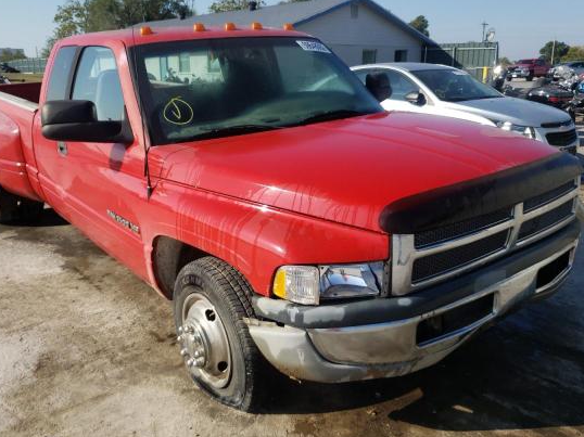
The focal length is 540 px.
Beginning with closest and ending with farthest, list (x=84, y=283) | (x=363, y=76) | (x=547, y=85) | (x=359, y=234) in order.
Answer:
(x=359, y=234) → (x=84, y=283) → (x=363, y=76) → (x=547, y=85)

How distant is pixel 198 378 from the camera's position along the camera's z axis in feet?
9.68

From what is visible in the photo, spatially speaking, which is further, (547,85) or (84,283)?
(547,85)

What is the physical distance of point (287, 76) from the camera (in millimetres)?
3554

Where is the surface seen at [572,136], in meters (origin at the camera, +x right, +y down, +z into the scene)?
(4.06, -1.19, 7.91)

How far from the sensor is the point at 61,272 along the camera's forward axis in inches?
188

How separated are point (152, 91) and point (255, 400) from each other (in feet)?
5.93

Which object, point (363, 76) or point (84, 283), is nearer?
point (84, 283)

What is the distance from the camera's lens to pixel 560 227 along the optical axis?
2.97 metres

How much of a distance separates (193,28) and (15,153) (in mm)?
2471

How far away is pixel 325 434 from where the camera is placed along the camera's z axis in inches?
105

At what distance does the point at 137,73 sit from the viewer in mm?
3157

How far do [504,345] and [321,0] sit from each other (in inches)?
1060

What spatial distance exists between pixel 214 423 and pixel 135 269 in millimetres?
1194

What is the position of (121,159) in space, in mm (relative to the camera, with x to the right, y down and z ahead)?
(-1020, -349, 3201)

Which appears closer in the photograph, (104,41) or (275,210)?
(275,210)

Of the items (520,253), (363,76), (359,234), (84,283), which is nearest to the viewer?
(359,234)

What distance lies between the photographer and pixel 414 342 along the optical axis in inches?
88.1

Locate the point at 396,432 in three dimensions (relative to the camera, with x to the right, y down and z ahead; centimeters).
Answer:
(52, 106, 267)

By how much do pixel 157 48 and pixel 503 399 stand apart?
9.29 ft

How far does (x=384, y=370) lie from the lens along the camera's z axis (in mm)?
2296

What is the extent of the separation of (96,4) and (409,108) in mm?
56621

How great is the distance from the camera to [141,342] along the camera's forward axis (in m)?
3.57
